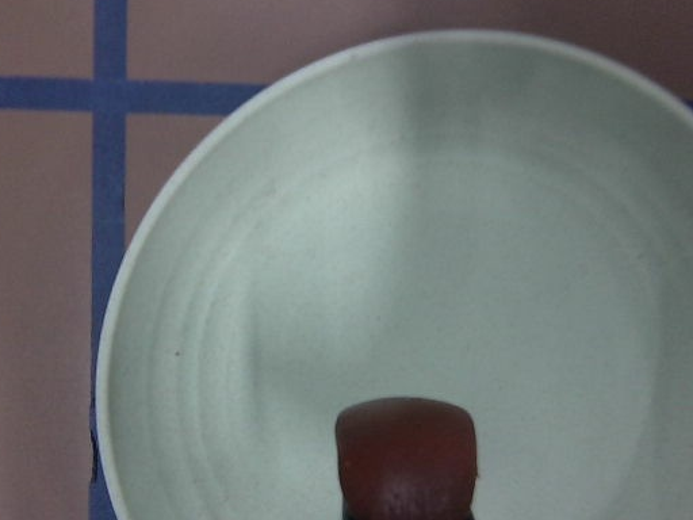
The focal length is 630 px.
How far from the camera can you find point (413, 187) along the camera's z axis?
0.188 m

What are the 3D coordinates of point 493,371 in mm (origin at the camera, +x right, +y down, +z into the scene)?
(45, 35, 192)

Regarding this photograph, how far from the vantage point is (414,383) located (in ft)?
0.628

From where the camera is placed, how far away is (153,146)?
0.190 m

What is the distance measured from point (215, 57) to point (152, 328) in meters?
0.082

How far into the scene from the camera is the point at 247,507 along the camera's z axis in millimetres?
189

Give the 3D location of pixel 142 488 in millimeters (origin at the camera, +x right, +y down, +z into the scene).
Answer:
(-57, 64, 174)

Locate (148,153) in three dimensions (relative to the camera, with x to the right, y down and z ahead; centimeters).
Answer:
(-5.9, -3.2, 19.0)

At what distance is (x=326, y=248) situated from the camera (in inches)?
7.42

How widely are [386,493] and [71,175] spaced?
13.3cm

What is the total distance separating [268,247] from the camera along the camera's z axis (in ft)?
0.612

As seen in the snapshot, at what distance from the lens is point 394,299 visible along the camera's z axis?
0.623 feet

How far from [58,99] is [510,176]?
137mm

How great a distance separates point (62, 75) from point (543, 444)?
184mm

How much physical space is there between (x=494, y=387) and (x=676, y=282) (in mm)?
63

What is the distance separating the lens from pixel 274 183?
182 mm

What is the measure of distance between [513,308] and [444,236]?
0.031 m

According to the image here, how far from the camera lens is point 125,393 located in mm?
173
